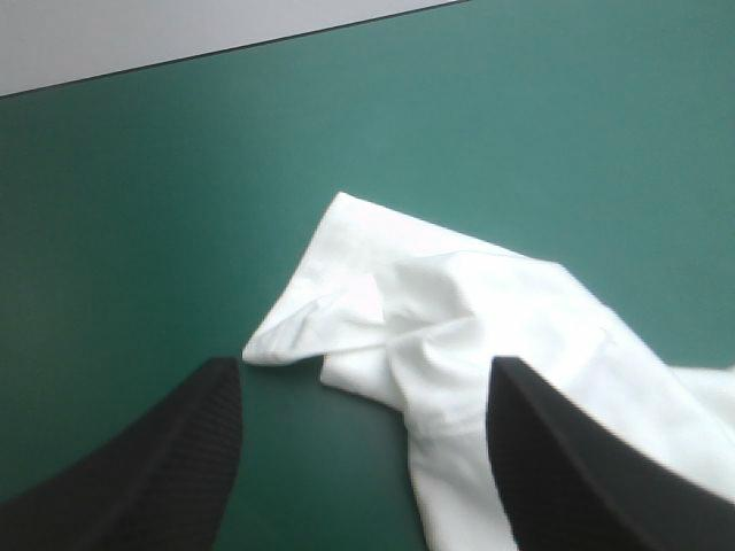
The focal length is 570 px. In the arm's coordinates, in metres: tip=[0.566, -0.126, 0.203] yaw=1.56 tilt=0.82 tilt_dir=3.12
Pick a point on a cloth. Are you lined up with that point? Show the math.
Cloth: pixel (409, 303)
Spot straight below the gripper: (365, 460)
Error right in the picture ≈ 0.020 m
Error up in the picture ≈ 0.062 m
Picture right, in the arm's axes = (cos(yaw), sin(yaw)) = (cos(1.56), sin(1.56)) = (0.011, 1.000)
Picture up, in the arm's axes = (-sin(yaw), cos(yaw)) = (-1.000, 0.011)
Move = error right * picture right + error up * picture up = 0.020 * (0.011, 1.000) + 0.062 * (-1.000, 0.011) = (-0.062, 0.021) m
Goal = tip + move = (0.566, -0.126) + (-0.062, 0.021) = (0.504, -0.105) m
Distance to move = sqrt((-0.062)^2 + 0.021^2) = 0.065 m
Lined up (within 0.02 m)? 0.065 >= 0.02, so no
